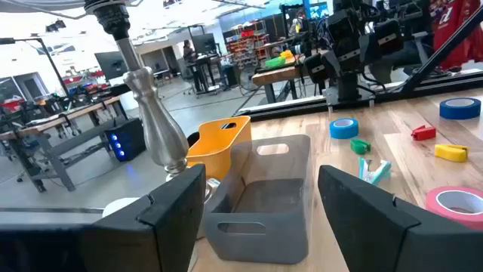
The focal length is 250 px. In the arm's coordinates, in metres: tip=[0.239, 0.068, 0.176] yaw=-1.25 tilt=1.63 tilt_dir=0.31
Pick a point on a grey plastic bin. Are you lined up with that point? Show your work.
Grey plastic bin: at (263, 198)
Spot straight below the gripper: below the image
Offset right in the image ≈ -0.019 m
Offset up in the image ≈ 0.267 m
Image right, in the arm's axes = (cos(yaw), sin(yaw)) = (cos(-1.25), sin(-1.25)) = (0.315, -0.949)
Image up, in the arm's axes = (-sin(yaw), cos(yaw)) = (0.949, 0.315)
Move = offset right × image right + offset up × image up = -0.019 × (0.315, -0.949) + 0.267 × (0.949, 0.315) = (0.247, 0.102) m
Target = tip + move = (0.239, 0.068) + (0.247, 0.102) = (0.486, 0.170) m
Length of the move = √(0.247² + 0.102²) = 0.267 m
Lined up (within 0.02 m)? 0.267 ≥ 0.02, so no
